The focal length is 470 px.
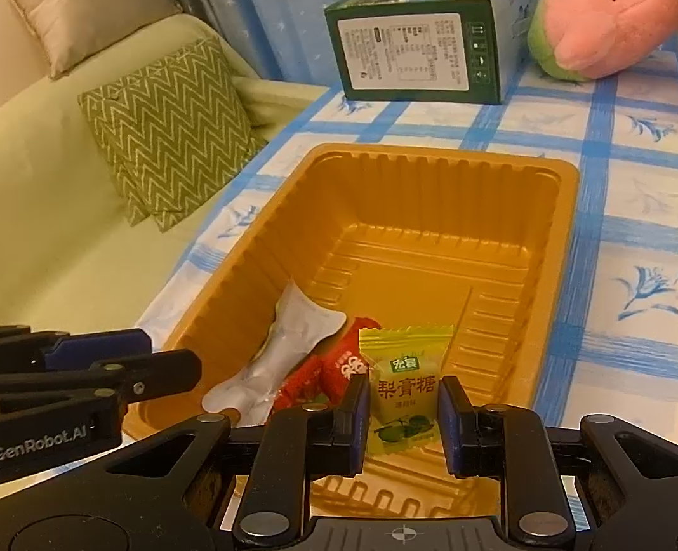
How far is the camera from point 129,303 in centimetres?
99.0

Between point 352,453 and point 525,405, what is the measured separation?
13.1 cm

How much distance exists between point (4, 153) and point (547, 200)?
123.0 cm

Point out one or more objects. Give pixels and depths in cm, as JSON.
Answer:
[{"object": "yellow candy", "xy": [405, 387], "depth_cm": 13.8}]

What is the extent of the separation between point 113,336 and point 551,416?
0.241m

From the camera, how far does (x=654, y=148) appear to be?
1.217ft

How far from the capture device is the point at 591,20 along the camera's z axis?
408 millimetres

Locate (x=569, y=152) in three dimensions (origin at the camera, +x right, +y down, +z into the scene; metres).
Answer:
(0.214, -0.117, 0.400)

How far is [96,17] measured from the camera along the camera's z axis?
3.476ft

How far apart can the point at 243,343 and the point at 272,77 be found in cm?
125.4

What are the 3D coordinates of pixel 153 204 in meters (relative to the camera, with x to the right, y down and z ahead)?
(-0.474, -0.176, 1.136)

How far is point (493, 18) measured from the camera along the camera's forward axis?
42.0cm

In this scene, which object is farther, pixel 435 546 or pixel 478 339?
pixel 478 339

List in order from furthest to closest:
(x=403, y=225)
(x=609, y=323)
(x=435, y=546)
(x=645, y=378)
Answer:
(x=403, y=225) > (x=609, y=323) > (x=645, y=378) > (x=435, y=546)

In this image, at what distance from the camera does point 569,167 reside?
294 millimetres

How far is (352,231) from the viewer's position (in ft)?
1.331

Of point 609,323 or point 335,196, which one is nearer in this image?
point 609,323

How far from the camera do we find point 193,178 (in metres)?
1.158
